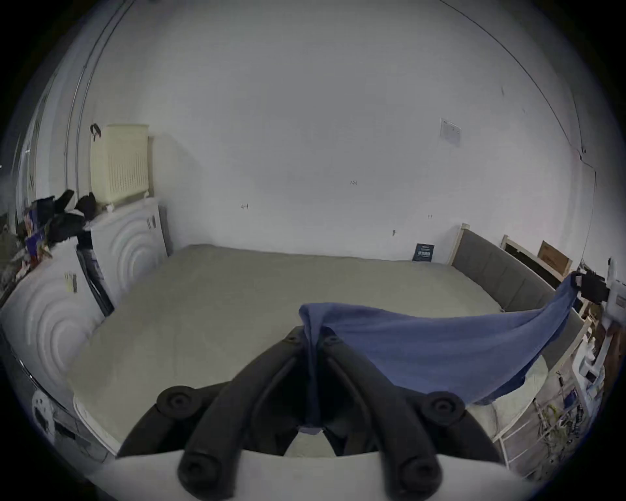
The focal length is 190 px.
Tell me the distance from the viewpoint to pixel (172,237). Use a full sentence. The distance from the camera to pixel (172,237) comes out to 1.107 m.
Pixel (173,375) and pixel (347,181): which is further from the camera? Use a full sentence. Checking pixel (173,375) against pixel (347,181), the farther from the camera turns out to be pixel (347,181).
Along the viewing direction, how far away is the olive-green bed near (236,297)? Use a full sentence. The olive-green bed near (236,297) lies at roughly 0.704 m from the camera.
